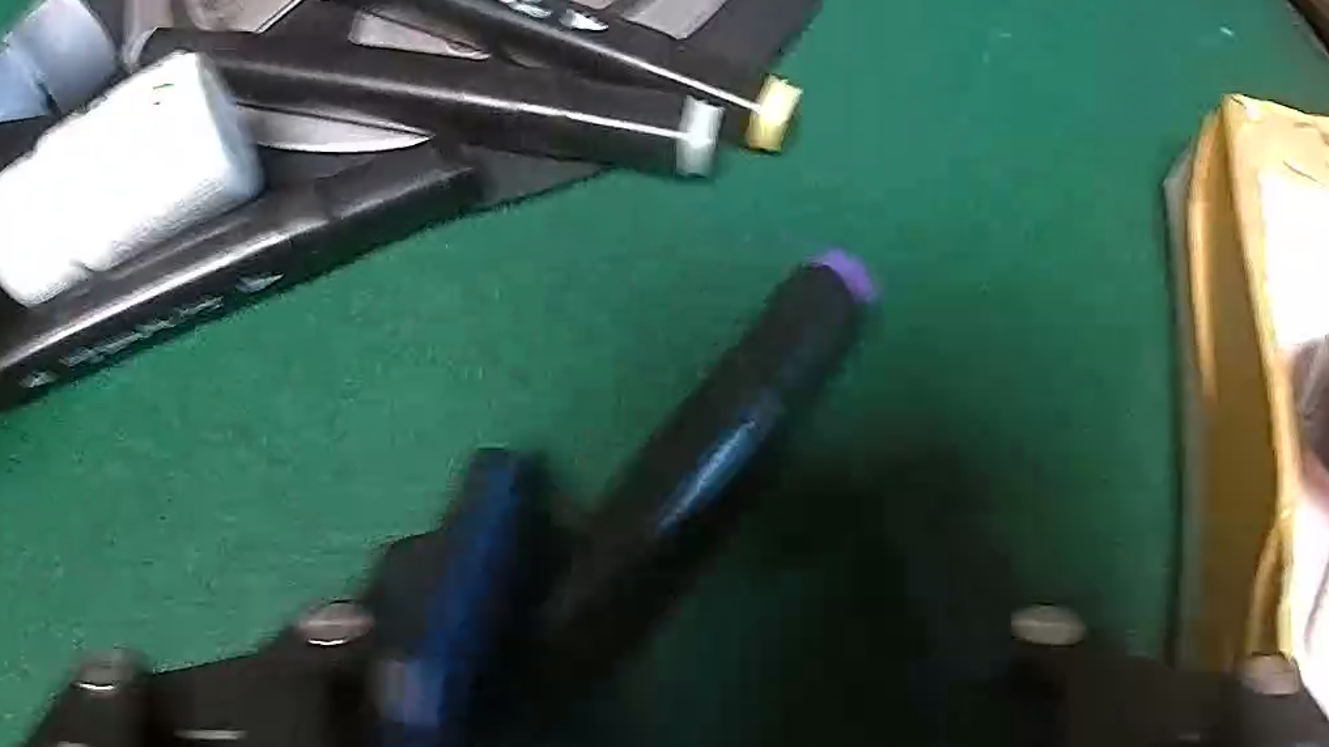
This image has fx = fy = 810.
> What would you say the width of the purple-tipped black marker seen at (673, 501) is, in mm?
approximately 18 mm
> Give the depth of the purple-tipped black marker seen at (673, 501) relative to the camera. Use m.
approximately 0.120 m
